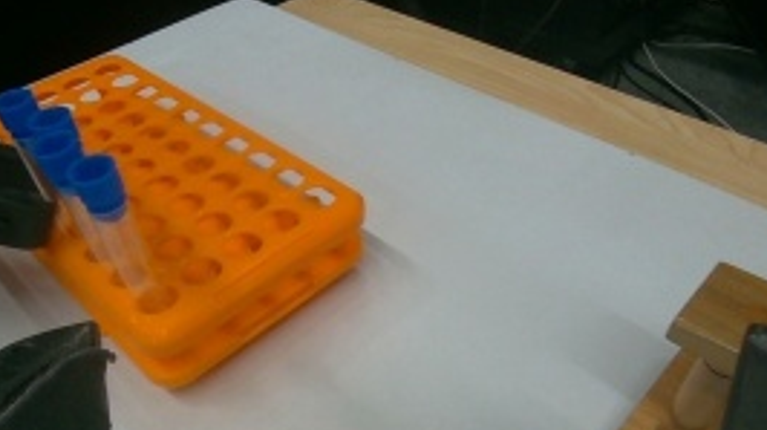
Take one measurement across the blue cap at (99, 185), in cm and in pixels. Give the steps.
Actual size ~ 2.3 cm
Edge pixels: (85, 157), (116, 219)
Size in the image = sqrt((116 - 85)**2 + (219 - 157)**2) = 69 px
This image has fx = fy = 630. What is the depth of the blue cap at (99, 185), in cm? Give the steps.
Depth = focal length * actual size / size in the image = 630 * 2.3 / 69 = 21.0 cm
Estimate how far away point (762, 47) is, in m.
1.433
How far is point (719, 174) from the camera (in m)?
0.399
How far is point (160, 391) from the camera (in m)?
0.287
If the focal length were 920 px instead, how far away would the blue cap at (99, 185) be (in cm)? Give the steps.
Depth = focal length * actual size / size in the image = 920 * 2.3 / 69 = 30.7 cm
